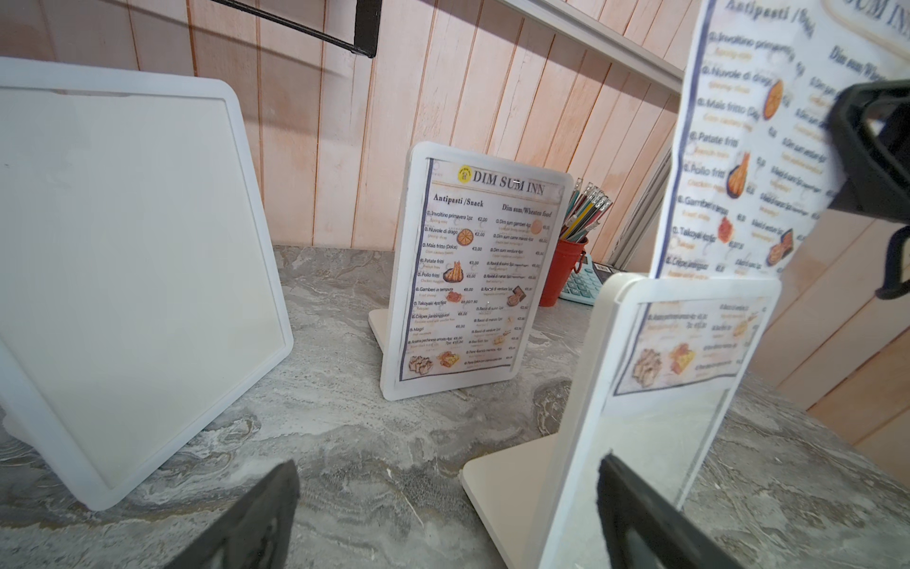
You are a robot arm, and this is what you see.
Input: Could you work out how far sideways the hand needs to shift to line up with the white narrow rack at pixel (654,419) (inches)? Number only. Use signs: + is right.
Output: 4.4
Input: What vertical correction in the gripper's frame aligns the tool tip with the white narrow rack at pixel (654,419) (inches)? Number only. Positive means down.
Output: 1.8
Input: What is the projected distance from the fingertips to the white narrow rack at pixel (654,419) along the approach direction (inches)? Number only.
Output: 2.4
